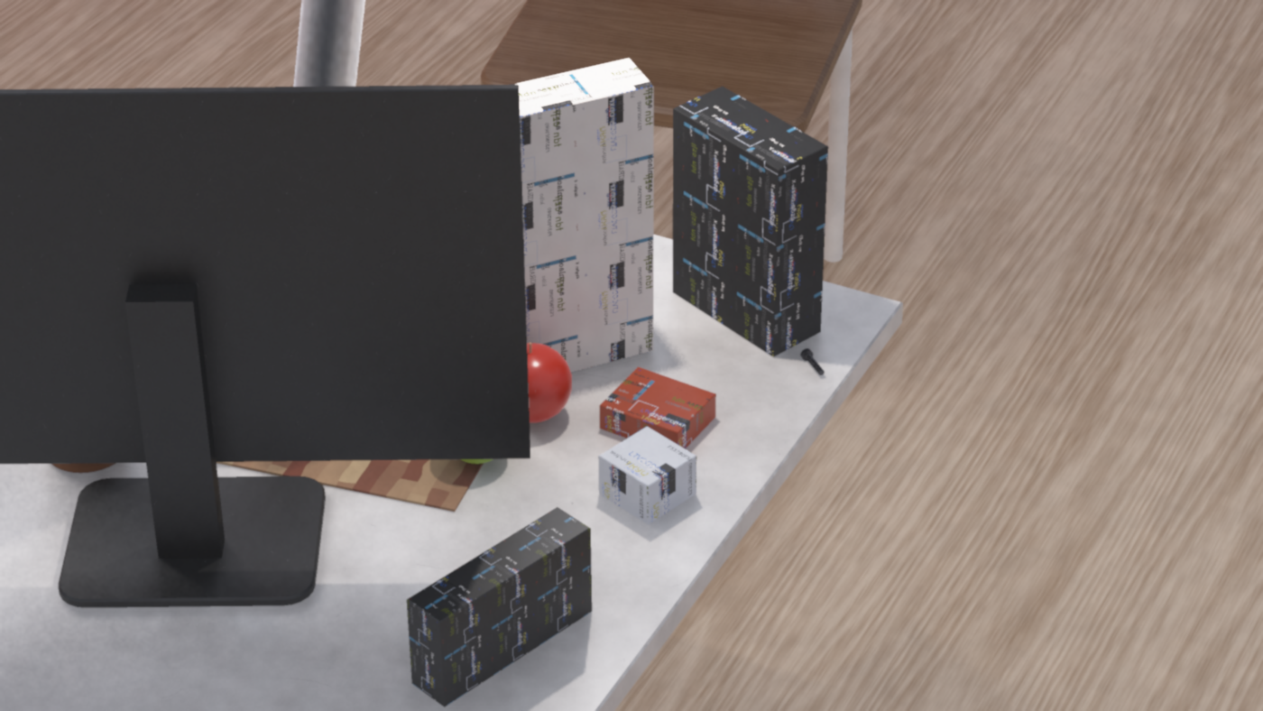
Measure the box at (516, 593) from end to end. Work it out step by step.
Actual size: about 18.0 cm
Edges: (411, 662), (590, 546)
Size in pixels = sqrt((590 - 411)^2 + (662 - 546)^2) = 213 px
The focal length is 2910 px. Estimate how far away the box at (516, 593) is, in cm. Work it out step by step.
Depth = focal length * actual size / size in pixels = 2910 * 18.0 / 213 = 245.9 cm
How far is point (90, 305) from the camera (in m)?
2.390
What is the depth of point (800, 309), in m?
2.762
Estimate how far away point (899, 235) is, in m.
4.330
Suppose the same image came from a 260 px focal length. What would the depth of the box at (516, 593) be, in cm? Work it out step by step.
Depth = focal length * actual size / size in pixels = 260 * 18.0 / 213 = 22.0 cm
